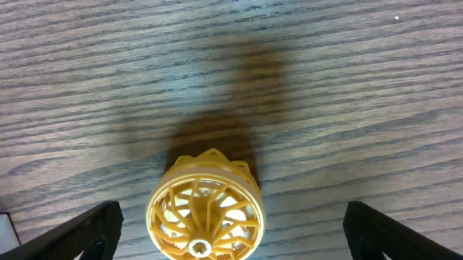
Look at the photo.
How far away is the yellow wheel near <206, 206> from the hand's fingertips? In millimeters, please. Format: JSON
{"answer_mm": 10}
